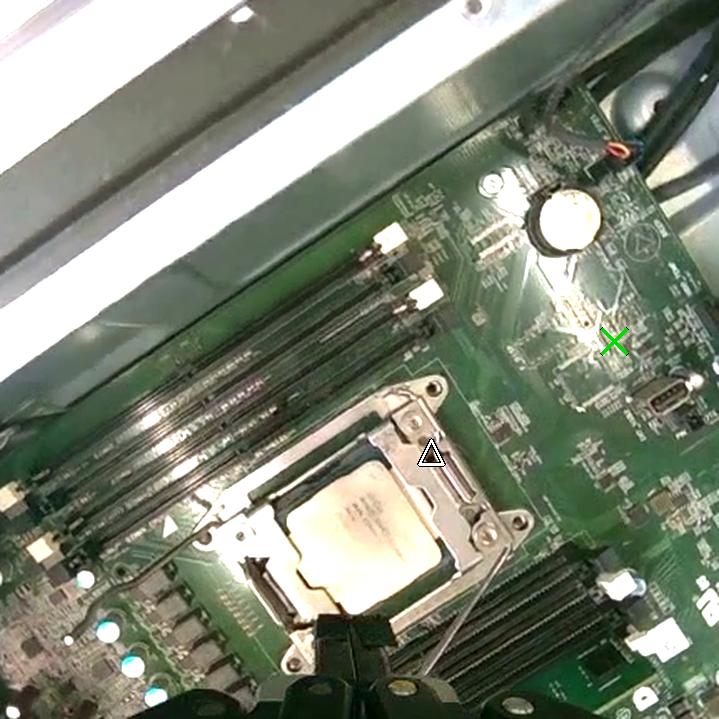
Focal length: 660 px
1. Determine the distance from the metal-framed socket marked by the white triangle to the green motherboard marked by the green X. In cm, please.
7.4 cm
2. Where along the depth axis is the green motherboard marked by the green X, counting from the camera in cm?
22.7 cm
